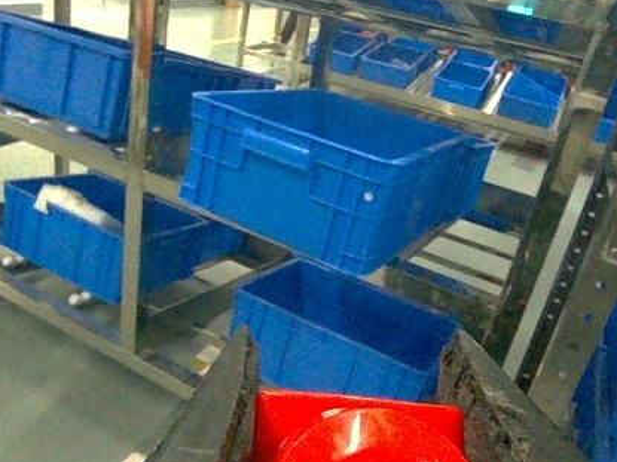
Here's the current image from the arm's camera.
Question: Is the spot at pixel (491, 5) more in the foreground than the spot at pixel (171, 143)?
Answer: Yes

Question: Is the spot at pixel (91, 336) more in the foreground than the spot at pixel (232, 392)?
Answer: No

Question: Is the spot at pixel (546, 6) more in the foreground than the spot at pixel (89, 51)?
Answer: Yes

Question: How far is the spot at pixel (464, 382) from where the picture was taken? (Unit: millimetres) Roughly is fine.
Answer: 82 millimetres

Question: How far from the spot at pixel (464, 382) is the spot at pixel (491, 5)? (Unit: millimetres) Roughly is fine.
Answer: 741 millimetres

